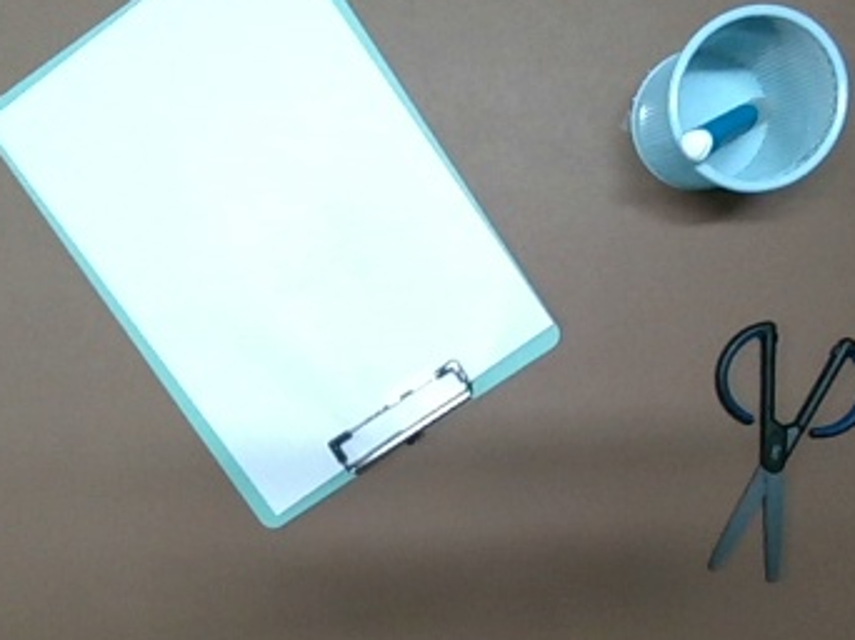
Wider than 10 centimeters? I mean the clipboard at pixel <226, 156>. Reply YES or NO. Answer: YES.
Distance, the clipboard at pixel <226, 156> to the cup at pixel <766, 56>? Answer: It comes to 31.2 centimeters.
